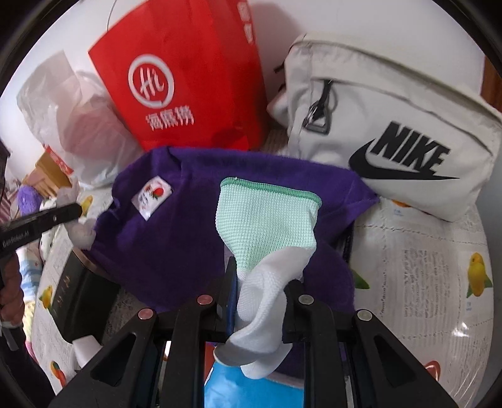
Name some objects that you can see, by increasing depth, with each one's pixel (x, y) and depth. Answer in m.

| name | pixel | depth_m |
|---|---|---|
| purple cloth | [167, 260] | 0.209 |
| small white packet | [156, 190] | 0.273 |

